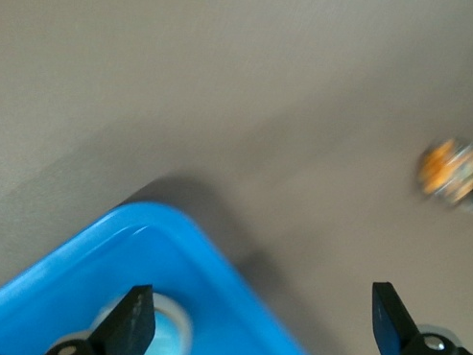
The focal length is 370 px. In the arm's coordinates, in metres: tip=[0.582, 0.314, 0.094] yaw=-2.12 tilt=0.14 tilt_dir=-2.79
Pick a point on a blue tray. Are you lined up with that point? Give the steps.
Blue tray: at (144, 244)
Going straight down, the gripper lands at: (255, 212)
Gap right in the picture ≈ -0.076 m
Gap up in the picture ≈ -0.018 m
Picture right, in the arm's axes = (cos(yaw), sin(yaw)) = (cos(-2.12), sin(-2.12)) = (-0.522, -0.853)
Picture up, in the arm's axes = (-sin(yaw), cos(yaw)) = (0.853, -0.522)
Move = gap right × picture right + gap up × picture up = -0.076 × (-0.522, -0.853) + (-0.018) × (0.853, -0.522) = (0.024, 0.074) m
Target = tip + move = (0.582, 0.314) + (0.024, 0.074) = (0.606, 0.388) m
Length of the move = √(0.024² + 0.074²) = 0.078 m
Lined up (within 0.02 m)? 0.078 ≥ 0.02, so no
